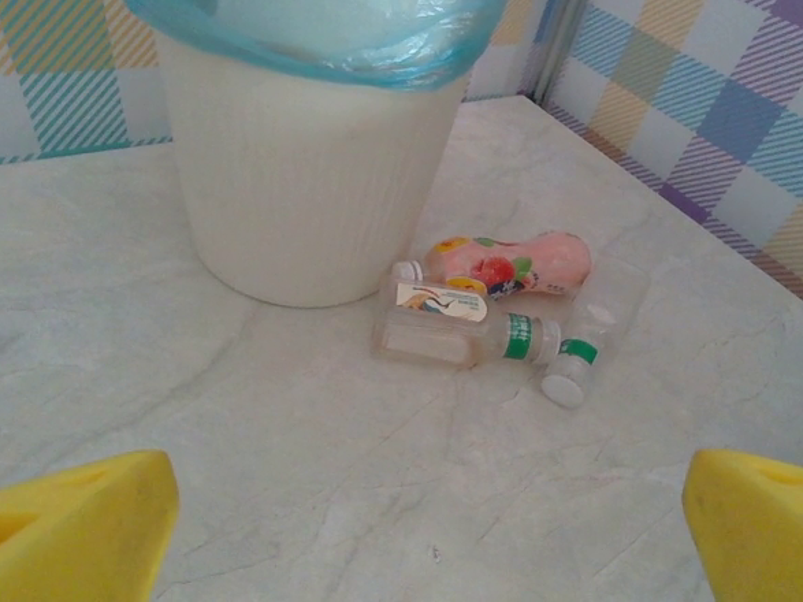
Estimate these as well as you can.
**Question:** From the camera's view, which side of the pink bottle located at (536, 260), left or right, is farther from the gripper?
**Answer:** right

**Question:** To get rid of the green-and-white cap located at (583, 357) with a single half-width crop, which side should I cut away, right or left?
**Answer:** right

